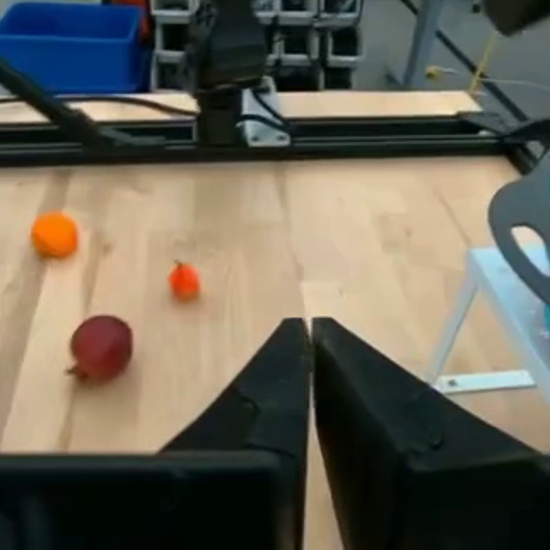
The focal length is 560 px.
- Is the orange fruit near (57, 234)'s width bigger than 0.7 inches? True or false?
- True.
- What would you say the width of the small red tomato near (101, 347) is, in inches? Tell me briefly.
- Best guess: 1.8 inches.
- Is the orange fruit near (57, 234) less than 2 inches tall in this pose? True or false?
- True.
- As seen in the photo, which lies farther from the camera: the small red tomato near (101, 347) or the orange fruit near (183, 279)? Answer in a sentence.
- The farther one is the orange fruit.
